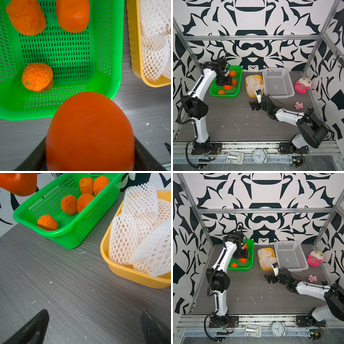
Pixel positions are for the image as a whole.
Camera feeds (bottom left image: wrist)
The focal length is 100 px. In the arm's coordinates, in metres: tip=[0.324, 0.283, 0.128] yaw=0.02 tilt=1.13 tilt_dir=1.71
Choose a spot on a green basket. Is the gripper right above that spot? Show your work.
Green basket: pixel (55, 233)
Going straight down, the gripper lands at: (109, 325)
Offset right in the image ≈ -0.093 m
Offset up in the image ≈ 0.149 m
Image right, in the arm's axes = (cos(yaw), sin(yaw)) = (cos(0.02), sin(0.02)) = (1.000, 0.020)
Image up, in the arm's axes = (-sin(yaw), cos(yaw)) = (-0.020, 1.000)
Move = offset right · image right + offset up · image up = -0.093 · (1.000, 0.020) + 0.149 · (-0.020, 1.000) = (-0.096, 0.147) m
Target = tip + move = (0.324, 0.283) + (-0.096, 0.147) = (0.228, 0.430) m
Distance to move = √((-0.096)² + 0.147²) = 0.176 m
Lined up (within 0.02 m)? 0.176 ≥ 0.02, so no
